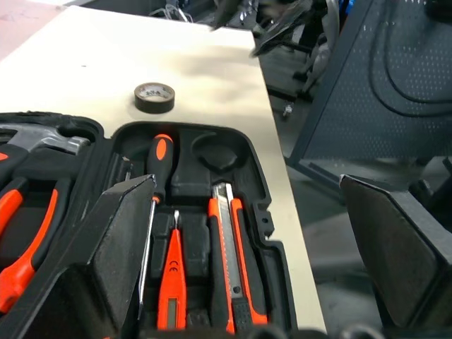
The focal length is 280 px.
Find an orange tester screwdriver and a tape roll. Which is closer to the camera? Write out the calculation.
Orange tester screwdriver: at (171, 314), depth ≈ 17.0 cm
Tape roll: at (154, 97), depth ≈ 36.6 cm
Depths: 17.0 < 36.6
Answer: orange tester screwdriver
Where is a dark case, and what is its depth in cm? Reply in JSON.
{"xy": [80, 294], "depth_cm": 5.9}
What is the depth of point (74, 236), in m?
0.06
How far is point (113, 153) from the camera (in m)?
0.26
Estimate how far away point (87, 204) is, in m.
0.21
